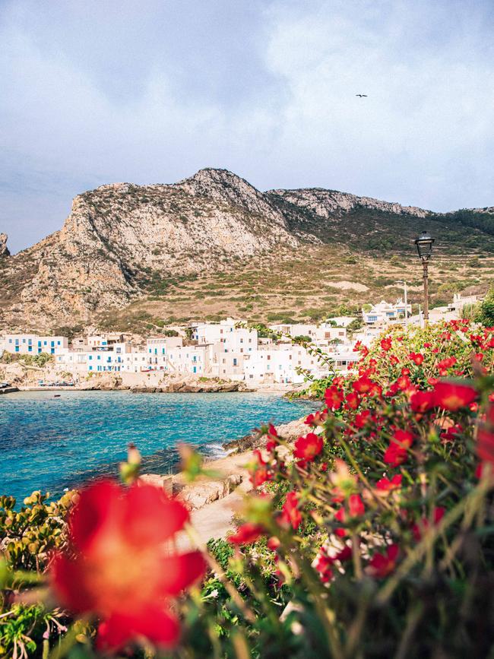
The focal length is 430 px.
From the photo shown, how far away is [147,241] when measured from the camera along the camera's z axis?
2677 inches

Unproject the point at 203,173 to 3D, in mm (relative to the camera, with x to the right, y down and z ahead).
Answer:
(-8176, -29150, 79875)

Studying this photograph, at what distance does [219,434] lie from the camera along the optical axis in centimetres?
2064

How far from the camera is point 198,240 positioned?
2744 inches

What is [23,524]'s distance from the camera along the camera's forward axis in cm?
301

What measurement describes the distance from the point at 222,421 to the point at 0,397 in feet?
85.9

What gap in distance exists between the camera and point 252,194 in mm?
78938

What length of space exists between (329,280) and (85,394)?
36143 mm

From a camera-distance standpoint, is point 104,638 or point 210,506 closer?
point 104,638

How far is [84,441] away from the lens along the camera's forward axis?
2045cm

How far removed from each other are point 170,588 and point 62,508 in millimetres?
3198

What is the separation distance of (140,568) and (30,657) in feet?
9.70

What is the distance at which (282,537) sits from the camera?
2.03ft

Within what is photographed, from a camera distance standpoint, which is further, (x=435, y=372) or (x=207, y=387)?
(x=207, y=387)

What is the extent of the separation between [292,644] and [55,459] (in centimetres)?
1881

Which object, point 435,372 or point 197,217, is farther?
point 197,217

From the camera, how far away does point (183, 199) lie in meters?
74.8

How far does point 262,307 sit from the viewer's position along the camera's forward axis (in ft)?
178

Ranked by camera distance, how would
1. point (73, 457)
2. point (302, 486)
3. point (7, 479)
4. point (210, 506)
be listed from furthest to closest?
point (73, 457), point (7, 479), point (210, 506), point (302, 486)

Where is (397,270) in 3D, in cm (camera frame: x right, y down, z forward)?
(2119, -826, 6028)

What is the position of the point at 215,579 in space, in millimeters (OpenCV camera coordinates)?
(-256, 2032, 3469)

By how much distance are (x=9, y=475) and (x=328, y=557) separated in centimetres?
1676

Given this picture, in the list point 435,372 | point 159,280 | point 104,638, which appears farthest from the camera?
point 159,280
